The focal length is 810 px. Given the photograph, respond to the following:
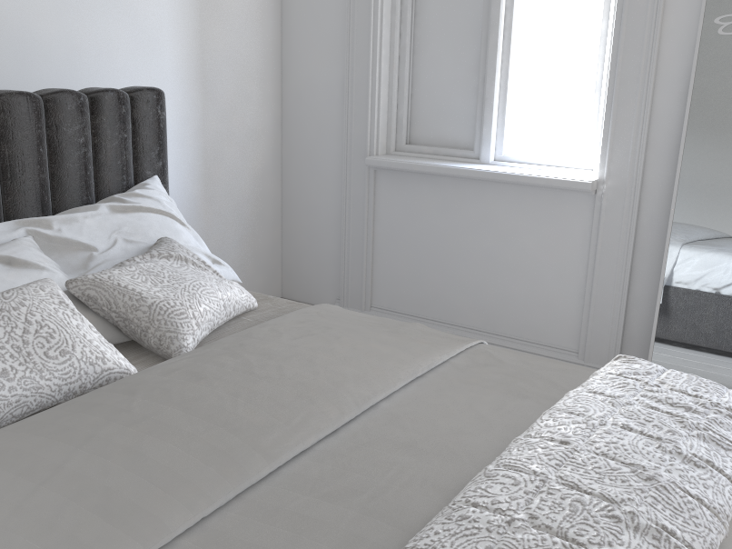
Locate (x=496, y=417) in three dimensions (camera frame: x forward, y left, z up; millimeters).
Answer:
(1715, -276, -304)

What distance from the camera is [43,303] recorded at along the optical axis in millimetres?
1851

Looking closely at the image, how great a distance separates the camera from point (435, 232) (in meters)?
3.79

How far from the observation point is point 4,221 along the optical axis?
7.79ft

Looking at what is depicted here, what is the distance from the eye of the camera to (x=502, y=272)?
3638 mm

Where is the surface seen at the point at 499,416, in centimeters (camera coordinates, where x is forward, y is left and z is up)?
(172, -28, -30)

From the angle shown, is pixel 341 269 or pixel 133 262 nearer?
pixel 133 262

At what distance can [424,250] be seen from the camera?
3.84 meters

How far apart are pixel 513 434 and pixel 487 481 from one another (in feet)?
0.95

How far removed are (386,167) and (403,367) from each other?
1970 millimetres

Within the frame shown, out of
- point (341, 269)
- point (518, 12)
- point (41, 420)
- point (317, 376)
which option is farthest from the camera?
point (341, 269)

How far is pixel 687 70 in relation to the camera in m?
3.05

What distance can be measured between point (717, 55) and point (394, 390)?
194cm

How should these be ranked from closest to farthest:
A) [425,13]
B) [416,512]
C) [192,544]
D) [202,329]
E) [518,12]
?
[192,544], [416,512], [202,329], [518,12], [425,13]

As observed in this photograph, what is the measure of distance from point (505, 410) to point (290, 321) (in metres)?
0.69

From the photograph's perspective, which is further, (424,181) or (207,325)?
(424,181)

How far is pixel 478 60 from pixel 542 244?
887 millimetres

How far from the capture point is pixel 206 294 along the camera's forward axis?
86.9 inches

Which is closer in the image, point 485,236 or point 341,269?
point 485,236

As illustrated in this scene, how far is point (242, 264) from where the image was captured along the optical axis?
4.07m

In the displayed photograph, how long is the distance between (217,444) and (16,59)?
200 centimetres

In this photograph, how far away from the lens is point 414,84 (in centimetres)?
385

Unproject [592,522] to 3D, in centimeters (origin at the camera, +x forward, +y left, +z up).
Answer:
(125, -35, -38)
